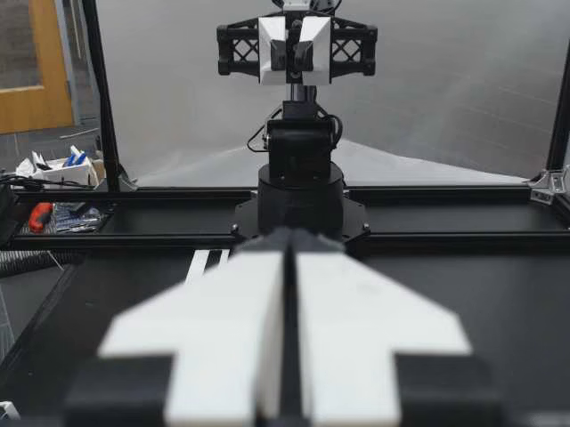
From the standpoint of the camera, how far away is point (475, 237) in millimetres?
779

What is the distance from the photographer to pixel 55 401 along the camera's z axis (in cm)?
52.1

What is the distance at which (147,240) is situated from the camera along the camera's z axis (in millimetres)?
778
